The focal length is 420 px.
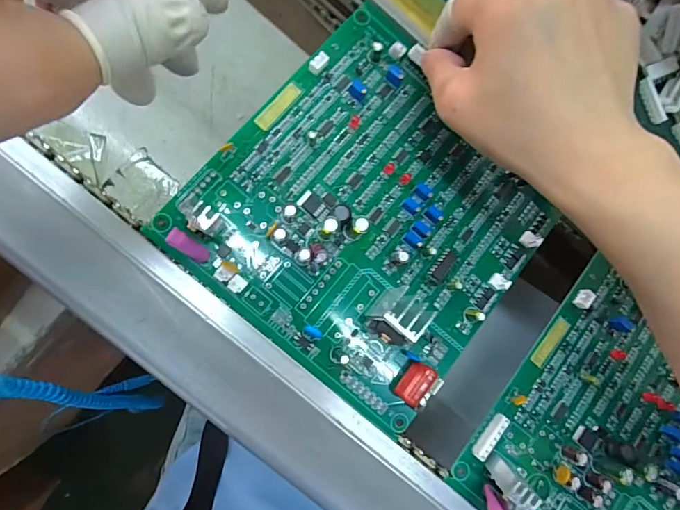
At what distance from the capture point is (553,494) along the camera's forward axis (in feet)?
0.79

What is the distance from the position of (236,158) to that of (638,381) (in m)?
0.28

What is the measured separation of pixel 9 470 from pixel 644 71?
3.263ft

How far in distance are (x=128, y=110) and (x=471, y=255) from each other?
273 mm

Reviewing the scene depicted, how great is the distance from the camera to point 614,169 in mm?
165

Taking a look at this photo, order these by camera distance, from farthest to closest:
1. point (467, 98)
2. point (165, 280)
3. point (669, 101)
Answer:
point (669, 101) → point (165, 280) → point (467, 98)

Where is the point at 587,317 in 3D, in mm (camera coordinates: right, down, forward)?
(153, 39, 255)

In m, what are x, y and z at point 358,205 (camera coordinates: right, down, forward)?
(0.011, -0.029, 0.240)

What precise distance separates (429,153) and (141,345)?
189mm

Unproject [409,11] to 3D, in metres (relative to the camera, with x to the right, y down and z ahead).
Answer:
(0.042, -0.146, 0.250)

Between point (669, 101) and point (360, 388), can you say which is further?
point (669, 101)

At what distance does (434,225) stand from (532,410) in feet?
0.40

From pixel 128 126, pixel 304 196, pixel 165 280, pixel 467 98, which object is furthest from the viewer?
pixel 128 126

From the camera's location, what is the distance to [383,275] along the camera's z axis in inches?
9.38

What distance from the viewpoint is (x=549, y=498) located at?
0.792 ft

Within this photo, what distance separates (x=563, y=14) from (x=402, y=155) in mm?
103

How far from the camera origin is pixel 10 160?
20.3cm

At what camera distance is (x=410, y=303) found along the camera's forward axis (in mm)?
239

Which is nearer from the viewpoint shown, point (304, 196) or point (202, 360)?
point (202, 360)

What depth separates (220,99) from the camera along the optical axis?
34.0cm

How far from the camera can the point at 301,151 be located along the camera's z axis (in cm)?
23.8

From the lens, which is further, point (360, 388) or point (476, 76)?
point (360, 388)

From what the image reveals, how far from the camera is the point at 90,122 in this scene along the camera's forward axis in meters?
0.32
